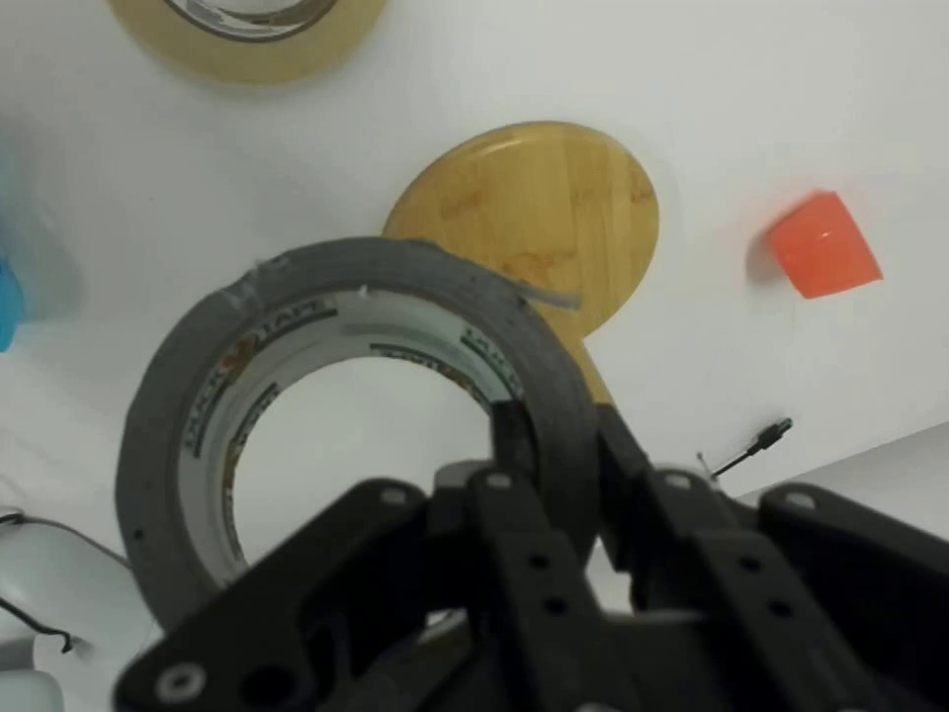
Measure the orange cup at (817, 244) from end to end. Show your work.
Actual size ≈ 5.6 cm
Edges: (797, 207), (843, 290)
Apparent size = √((843 - 797)² + (290 - 207)²) = 95 px
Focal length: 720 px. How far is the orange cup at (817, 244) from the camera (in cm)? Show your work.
Distance = focal length × actual size / apparent size = 720 × 5.6 / 95 = 42.4 cm
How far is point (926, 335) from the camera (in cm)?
56.5
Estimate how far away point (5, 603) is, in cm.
45.6
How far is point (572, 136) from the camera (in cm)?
36.7
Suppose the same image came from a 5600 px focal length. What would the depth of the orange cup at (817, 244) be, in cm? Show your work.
Distance = focal length × actual size / apparent size = 5600 × 5.6 / 95 = 330.1 cm
